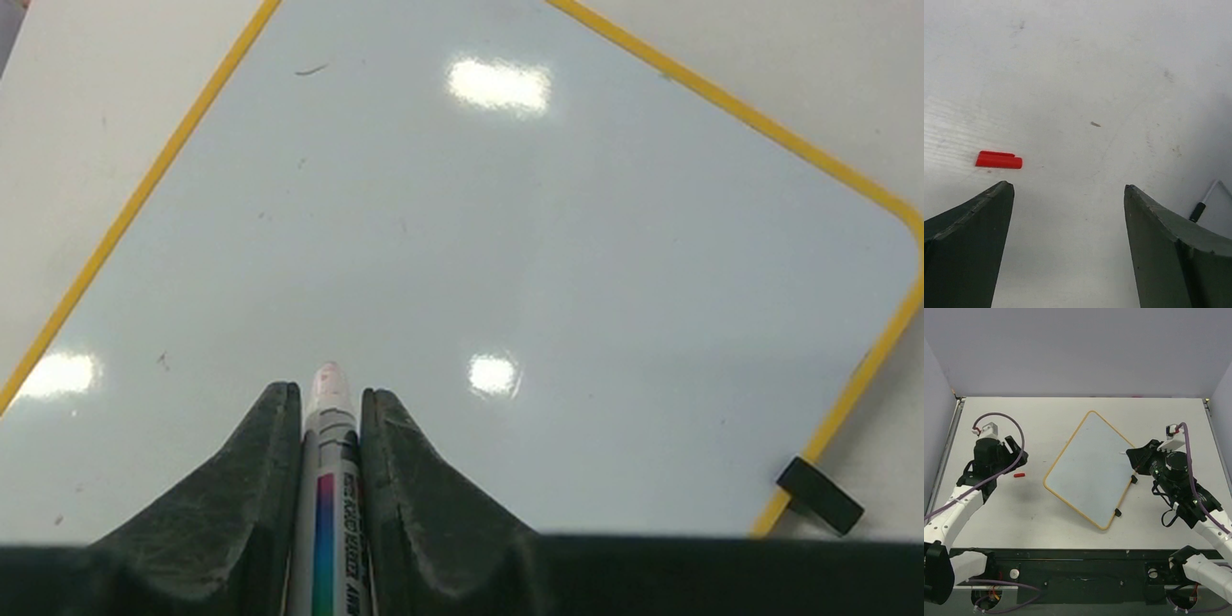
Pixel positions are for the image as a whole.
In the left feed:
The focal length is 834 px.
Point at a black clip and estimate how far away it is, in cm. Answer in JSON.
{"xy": [817, 496], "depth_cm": 30.5}
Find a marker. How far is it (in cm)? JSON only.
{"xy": [329, 580], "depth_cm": 9.3}
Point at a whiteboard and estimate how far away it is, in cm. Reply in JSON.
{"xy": [462, 207], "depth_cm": 32.7}
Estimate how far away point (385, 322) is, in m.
0.327
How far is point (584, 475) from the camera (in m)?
0.318
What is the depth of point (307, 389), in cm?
32.8
